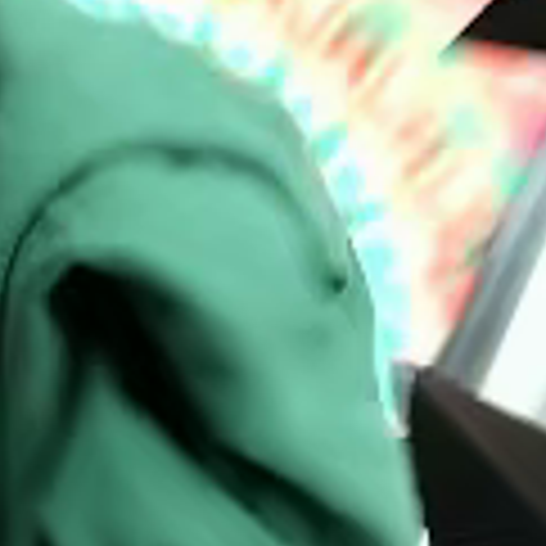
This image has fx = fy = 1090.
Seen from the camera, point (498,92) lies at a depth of thirty inches.
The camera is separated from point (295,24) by twenty-six inches.
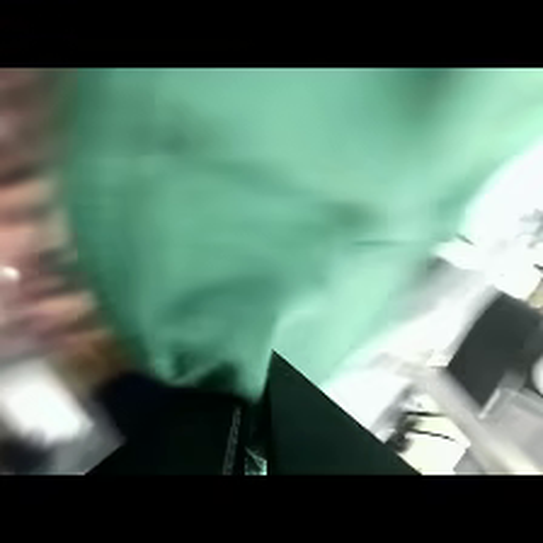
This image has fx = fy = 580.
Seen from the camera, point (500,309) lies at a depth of twenty-four inches.
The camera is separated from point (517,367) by twenty-three inches.
